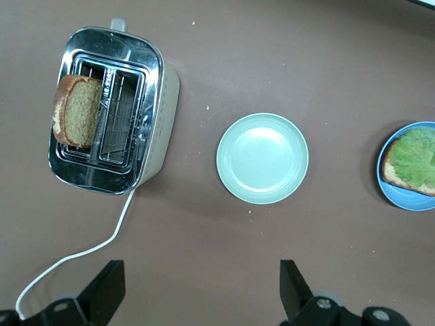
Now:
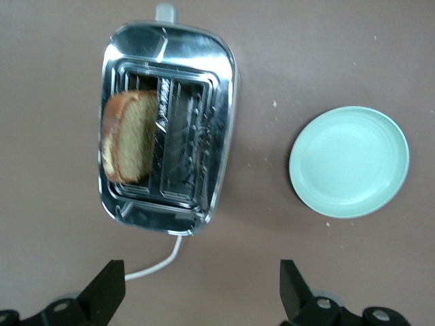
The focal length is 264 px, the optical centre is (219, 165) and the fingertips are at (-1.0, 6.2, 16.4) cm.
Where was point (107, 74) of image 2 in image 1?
[65, 61]
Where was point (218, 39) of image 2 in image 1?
[150, 45]
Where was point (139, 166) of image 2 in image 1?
[85, 136]
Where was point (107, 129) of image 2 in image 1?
[58, 98]
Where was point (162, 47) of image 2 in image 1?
[109, 46]
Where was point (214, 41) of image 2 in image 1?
[147, 45]
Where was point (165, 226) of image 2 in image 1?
[101, 186]
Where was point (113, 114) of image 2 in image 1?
[65, 87]
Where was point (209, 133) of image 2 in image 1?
[140, 113]
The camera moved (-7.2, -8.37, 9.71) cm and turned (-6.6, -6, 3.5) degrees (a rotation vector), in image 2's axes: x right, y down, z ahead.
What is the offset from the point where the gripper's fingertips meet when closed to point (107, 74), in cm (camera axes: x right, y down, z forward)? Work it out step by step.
In image 1: (65, 61)
Lens distortion: small
Corrected for the turn = (65, 61) rotated by (6.6, 6, -3.5) degrees = (87, 40)
Disparity in y = 40 - 74 = -34 px
Pixels from centre = 40 - 165 = -125 px
Depth = (focal length × move down - pixels from centre × move ahead) / disparity = (264 × (-8.37) - (-125) × 9.71) / (-34) = (-2209.68 - (-1213.75)) / (-34) = -995.93 / (-34) = 29.3 cm
Right of the camera ≈ -12.7 cm
Down from the camera ≈ -10.3 cm
Offset = (right, down, depth) - fingertips = (-12.7, -10.3, 29.3) - (-1.0, 6.2, 16.4) = (-11.7, -16.5, 12.9) cm
If I closed now, would that point be between the fingertips? no
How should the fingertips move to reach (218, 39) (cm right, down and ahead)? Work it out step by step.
In image 1: (150, 45)
Lens distortion: small
Corrected for the turn = (150, 45) rotated by (6.6, 6, -3.5) degrees = (167, 13)
Disparity in x = 167 - 218 = -51 px
Pixels from centre = 167 - 219 = -52 px
Depth = (focal length × move right - pixels from centre × move ahead) / disparity = (264 × (-7.2) - (-52) × 9.71) / (-51) = (-1900.8 - (-504.92)) / (-51) = -1395.88 / (-51) = 27.4 cm
Right of the camera = (x - centre x) × depth / focal length = (218 - 219) × 27.4 / 264 = -0.1 cm
Down from the camera = (y - centre y) × depth / focal length = (39 - 165) × 27.4 / 264 = -13.1 cm
Offset = (right, down, depth) - fingertips = (-0.1, -13.1, 27.4) - (-1.0, 6.2, 16.4) = (0.9, -19.3, 11.0) cm
If I closed now, would that point be between the fingertips? no
